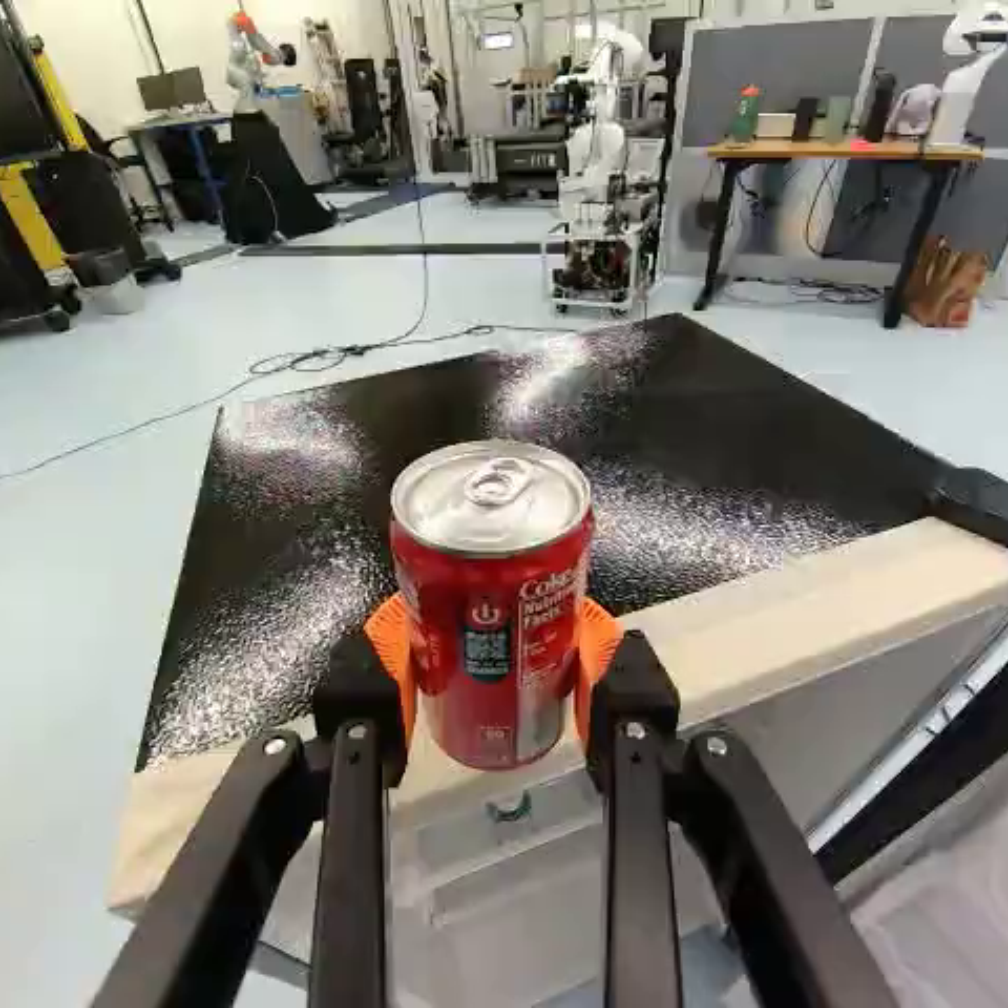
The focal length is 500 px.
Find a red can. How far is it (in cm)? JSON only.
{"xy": [492, 515], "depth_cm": 13.5}
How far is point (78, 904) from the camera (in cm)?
81.6
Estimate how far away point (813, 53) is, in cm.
237.1
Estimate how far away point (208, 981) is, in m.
0.086
